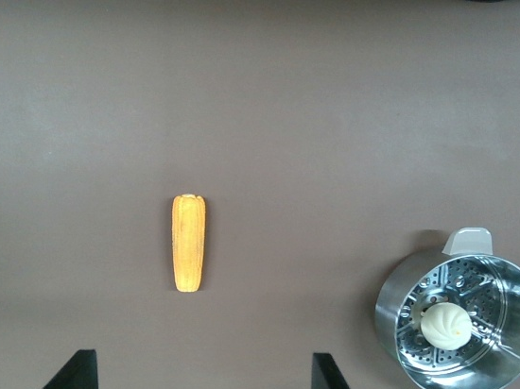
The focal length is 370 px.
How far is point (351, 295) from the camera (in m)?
0.632
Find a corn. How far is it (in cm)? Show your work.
Pixel: (188, 207)
Endpoints: (188, 194), (188, 291)
Apparent size = 291 - 194 = 97 px
Actual size ≈ 15.3 cm
Depth = focal length * actual size / apparent size = 370 * 15.3 / 97 = 58.4 cm
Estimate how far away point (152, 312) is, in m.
0.623
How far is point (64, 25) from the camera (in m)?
0.553
